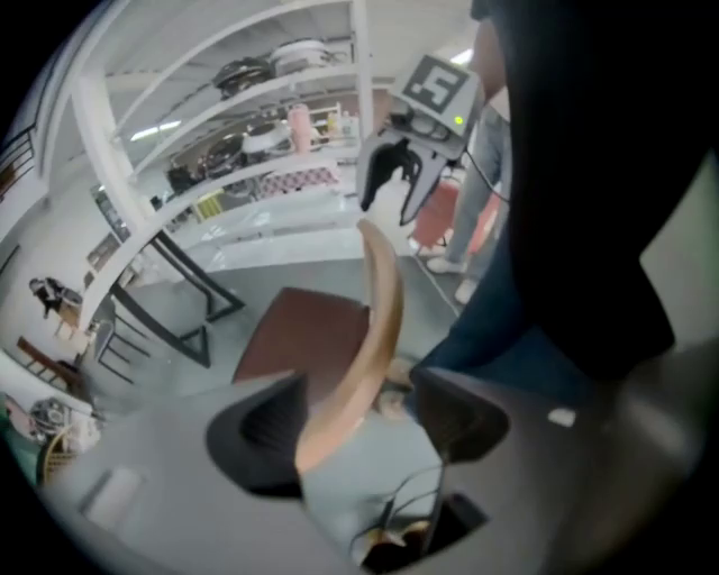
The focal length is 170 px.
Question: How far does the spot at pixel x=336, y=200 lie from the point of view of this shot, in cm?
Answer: 109.6

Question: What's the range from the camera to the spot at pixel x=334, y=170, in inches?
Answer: 65.0

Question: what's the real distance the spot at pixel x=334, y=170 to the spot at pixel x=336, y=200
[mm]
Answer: 904

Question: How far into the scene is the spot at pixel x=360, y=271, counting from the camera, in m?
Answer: 1.169

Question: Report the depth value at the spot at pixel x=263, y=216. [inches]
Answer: 43.7

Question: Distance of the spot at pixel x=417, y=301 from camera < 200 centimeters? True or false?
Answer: true

